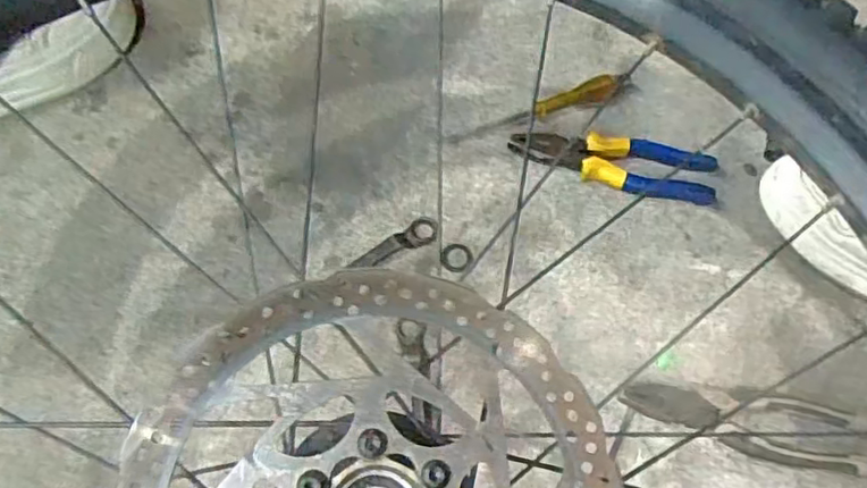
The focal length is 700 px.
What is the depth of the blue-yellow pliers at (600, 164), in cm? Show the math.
Edges: (507, 146), (714, 189)
Real size across the line of sight ≈ 20.2 cm
Size in pixels = sqrt((714 - 507)^2 + (189 - 146)^2) = 211 px
Depth = focal length * real size / size in pixels = 700 * 20.2 / 211 = 67.0 cm
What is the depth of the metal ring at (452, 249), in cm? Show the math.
Edges: (440, 257), (473, 257)
Real size across the line of sight ≈ 3.0 cm
Size in pixels = 473 - 440 = 33 px
Depth = focal length * real size / size in pixels = 700 * 3.0 / 33 = 63.6 cm
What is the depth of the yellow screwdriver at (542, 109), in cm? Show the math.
Edges: (451, 143), (623, 74)
Real size across the line of sight ≈ 18.5 cm
Size in pixels = sqrt((623 - 451)^2 + (143 - 74)^2) = 185 px
Depth = focal length * real size / size in pixels = 700 * 18.5 / 185 = 70.0 cm
